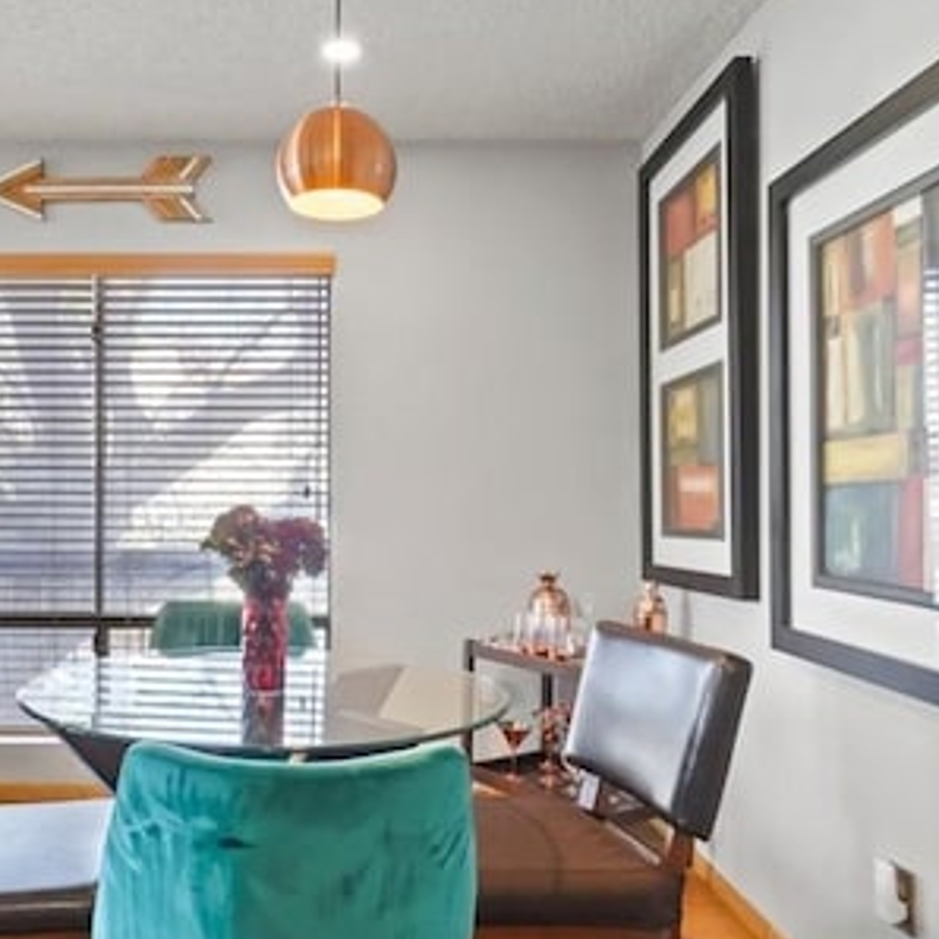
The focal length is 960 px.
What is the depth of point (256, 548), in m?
1.94
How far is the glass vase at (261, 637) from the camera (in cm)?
198.1
